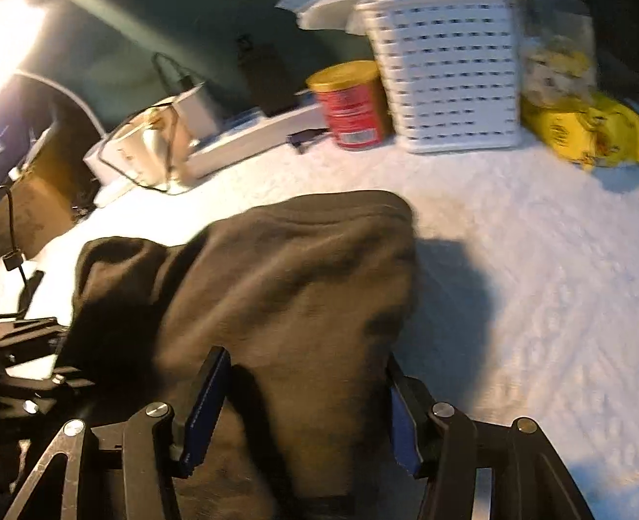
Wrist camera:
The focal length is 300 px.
Report the depth value at the spot at pixel (446, 380). [mm]
107 millimeters
Between the spot at pixel (397, 25) and the spot at pixel (85, 200), how far is it, in mm?
452 millimeters
Which lies at the greater depth: the spot at pixel (442, 190) or the spot at pixel (85, 200)?
The spot at pixel (85, 200)
The spot at pixel (71, 271) — depth, in mm?
270 millimeters
What is the Euclidean distance between the spot at pixel (71, 271) and the spot at pixel (446, 380), in mm?
386 millimeters
Hey, which is nearer the camera, the spot at pixel (494, 320) or the spot at pixel (362, 397)?
The spot at pixel (362, 397)
How far does the spot at pixel (397, 25) lie from the point of view of this shot, in mm?
133 millimeters
How much is the distance from the spot at pixel (442, 190) to the spot at pixel (494, 320), in mm?
91 millimeters
